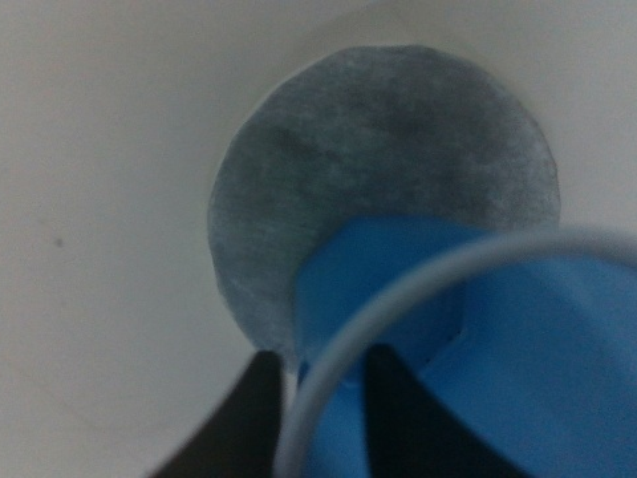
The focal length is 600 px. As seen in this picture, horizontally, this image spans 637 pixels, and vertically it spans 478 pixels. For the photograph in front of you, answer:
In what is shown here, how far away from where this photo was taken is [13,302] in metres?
0.150

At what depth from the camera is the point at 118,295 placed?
0.499 feet

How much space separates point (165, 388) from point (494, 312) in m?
0.090

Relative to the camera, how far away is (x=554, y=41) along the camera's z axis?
0.152 m

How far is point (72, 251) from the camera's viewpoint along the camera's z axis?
14.8 centimetres

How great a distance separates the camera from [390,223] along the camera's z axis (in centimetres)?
14.9

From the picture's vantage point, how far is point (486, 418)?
6.58 inches

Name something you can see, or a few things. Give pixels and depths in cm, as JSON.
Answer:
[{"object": "speckled grey mat", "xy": [373, 158], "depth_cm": 14.4}, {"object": "cup", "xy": [546, 359], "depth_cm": 16.8}]

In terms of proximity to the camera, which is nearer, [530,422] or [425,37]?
[425,37]

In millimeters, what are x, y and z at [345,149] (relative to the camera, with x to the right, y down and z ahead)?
(6, -21, 143)

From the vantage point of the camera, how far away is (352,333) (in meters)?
0.153

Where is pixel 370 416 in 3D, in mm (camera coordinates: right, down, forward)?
(9, 32, 109)

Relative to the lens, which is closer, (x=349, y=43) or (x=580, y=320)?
(x=349, y=43)

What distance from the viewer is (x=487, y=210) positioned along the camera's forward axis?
5.99 inches

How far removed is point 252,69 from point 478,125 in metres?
0.056

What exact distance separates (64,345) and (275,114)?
8.0cm

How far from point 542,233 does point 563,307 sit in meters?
0.023
